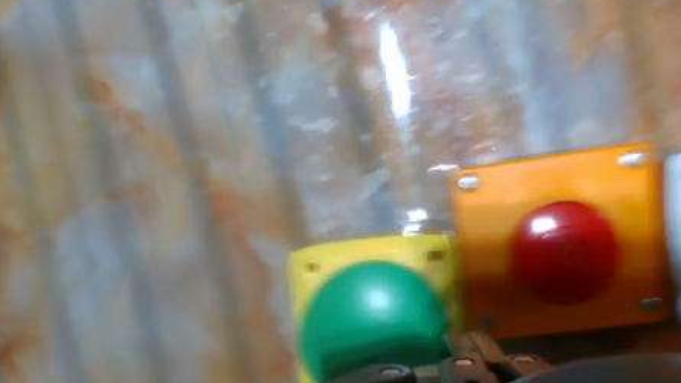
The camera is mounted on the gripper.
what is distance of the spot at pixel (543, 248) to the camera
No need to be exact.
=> approximately 26 cm
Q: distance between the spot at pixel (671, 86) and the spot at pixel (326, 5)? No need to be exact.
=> approximately 17 cm
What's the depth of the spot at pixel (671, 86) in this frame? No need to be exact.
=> approximately 33 cm
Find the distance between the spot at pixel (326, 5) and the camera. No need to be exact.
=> approximately 35 cm
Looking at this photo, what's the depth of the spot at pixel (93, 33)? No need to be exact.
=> approximately 37 cm
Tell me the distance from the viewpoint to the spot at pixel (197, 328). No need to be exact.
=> approximately 37 cm
